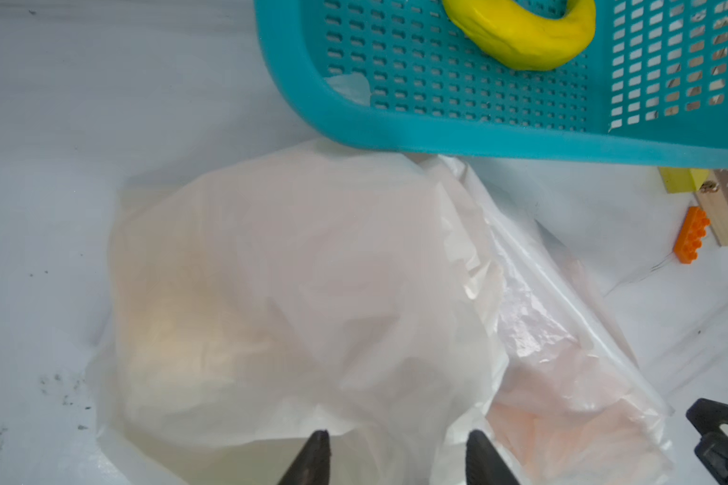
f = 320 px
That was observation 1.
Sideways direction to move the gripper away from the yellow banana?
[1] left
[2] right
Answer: 1
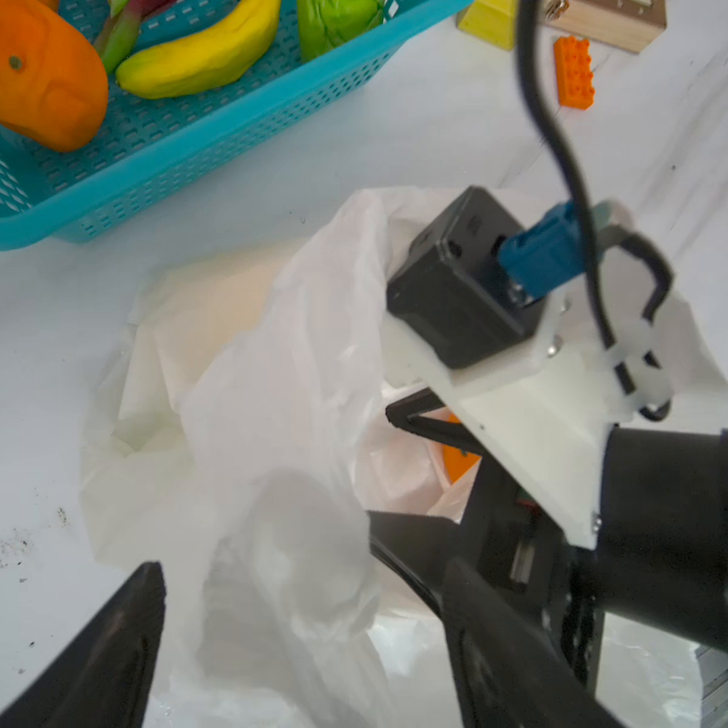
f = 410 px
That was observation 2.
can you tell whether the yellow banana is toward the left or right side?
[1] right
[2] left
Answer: 2
